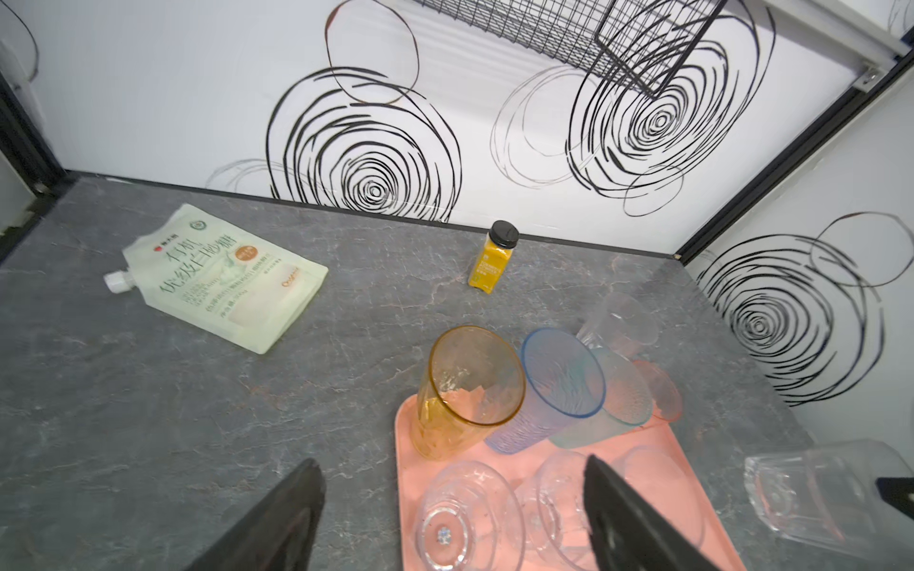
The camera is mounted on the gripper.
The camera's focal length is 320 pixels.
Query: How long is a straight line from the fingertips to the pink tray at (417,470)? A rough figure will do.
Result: 27 centimeters
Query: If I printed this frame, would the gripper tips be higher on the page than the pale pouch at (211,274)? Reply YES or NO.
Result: NO
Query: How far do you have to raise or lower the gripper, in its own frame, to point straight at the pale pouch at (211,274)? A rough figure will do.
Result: down: 7 centimeters
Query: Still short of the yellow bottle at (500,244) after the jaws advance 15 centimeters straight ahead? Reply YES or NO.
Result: YES
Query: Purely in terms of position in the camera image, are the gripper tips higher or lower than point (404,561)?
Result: higher
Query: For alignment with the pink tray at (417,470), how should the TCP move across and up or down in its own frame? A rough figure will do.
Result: left: 4 centimeters / down: 22 centimeters
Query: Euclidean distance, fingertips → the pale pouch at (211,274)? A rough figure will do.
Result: 41 centimeters
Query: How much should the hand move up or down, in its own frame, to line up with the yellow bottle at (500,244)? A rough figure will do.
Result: down: 6 centimeters
